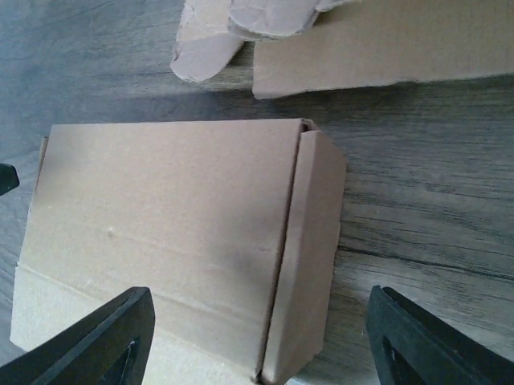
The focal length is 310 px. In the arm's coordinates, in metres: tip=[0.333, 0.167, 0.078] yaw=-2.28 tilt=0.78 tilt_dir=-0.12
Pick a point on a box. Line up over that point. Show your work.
Box: pixel (213, 214)
Going straight down, the gripper lands at: (280, 299)
Error right in the image ≈ -0.027 m
Error up in the image ≈ 0.030 m
Image right, in the arm's axes = (cos(yaw), sin(yaw)) = (cos(-2.28), sin(-2.28)) = (-0.651, -0.759)
Image up, in the arm's axes = (-sin(yaw), cos(yaw)) = (0.759, -0.651)
Move = error right × image right + error up × image up = -0.027 × (-0.651, -0.759) + 0.030 × (0.759, -0.651) = (0.040, 0.001) m
Goal = tip + move = (0.333, 0.167) + (0.040, 0.001) = (0.373, 0.168) m
Length of the move = √(0.040² + 0.001²) = 0.040 m
Lined up already (within 0.02 m)? 0.040 ≥ 0.02, so no
